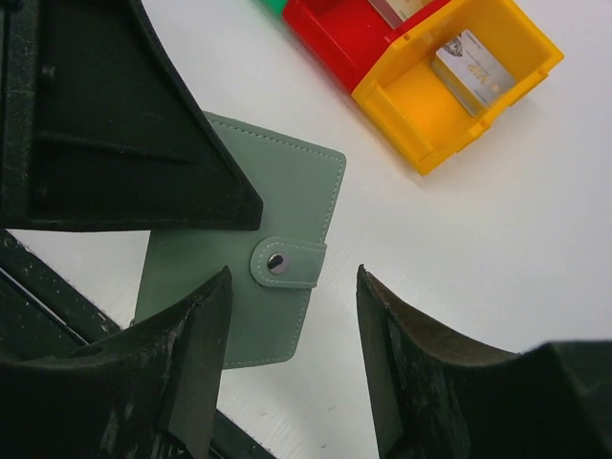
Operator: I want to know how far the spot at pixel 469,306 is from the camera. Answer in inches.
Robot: 15.9
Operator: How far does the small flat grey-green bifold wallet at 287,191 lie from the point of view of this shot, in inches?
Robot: 6.3
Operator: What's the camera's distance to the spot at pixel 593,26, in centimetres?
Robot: 48.2
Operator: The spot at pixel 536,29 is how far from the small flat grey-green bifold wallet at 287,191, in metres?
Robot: 0.380
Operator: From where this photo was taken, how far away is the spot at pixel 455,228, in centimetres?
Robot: 41.8
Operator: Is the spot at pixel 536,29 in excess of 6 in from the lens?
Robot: yes
